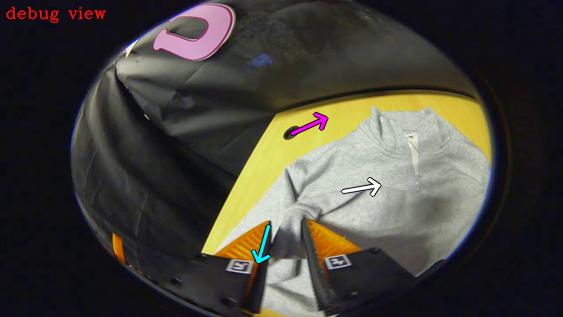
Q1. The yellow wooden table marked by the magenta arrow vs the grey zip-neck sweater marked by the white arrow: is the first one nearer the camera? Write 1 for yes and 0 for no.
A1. 0

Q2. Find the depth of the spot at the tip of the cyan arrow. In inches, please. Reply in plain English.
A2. It's roughly 2.6 inches from the lens.

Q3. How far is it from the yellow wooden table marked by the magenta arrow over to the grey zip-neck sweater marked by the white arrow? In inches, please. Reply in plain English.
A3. About 9.2 inches.

